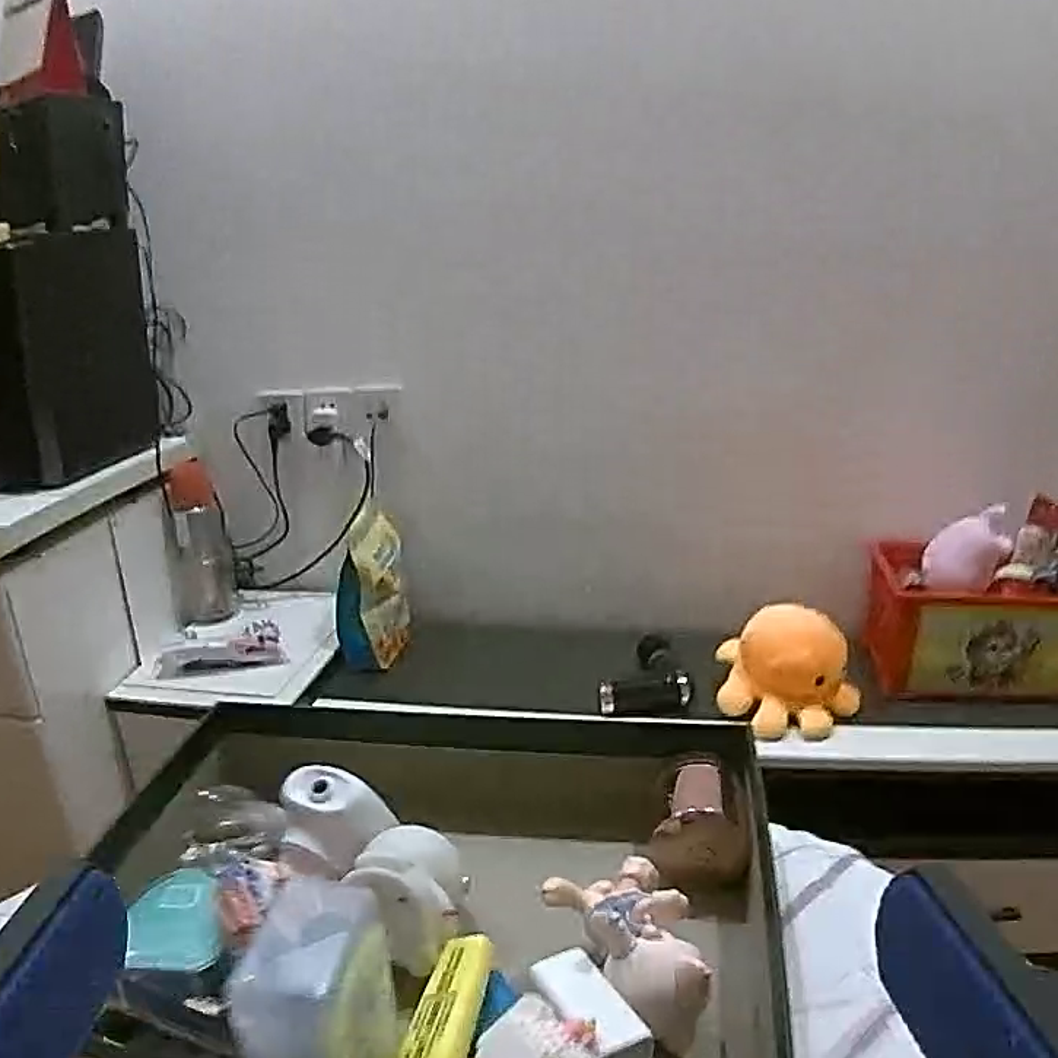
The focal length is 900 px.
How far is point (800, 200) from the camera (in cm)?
113.9
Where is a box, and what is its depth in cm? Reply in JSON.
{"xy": [531, 798], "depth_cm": 44.2}
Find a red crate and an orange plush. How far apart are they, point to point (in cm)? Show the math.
Red crate: at (1010, 639), depth ≈ 109.5 cm
Orange plush: at (784, 660), depth ≈ 109.1 cm
Difference in the image plane ≈ 34.7 cm
Depth difference = 109.5 − 109.1 = 0.4 cm
Total distance = √(difference in the image plane² + depth difference²) = √(34.7² + 0.4²) = 34.7 cm
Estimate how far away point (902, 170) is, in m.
1.088
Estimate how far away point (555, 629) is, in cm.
143.6
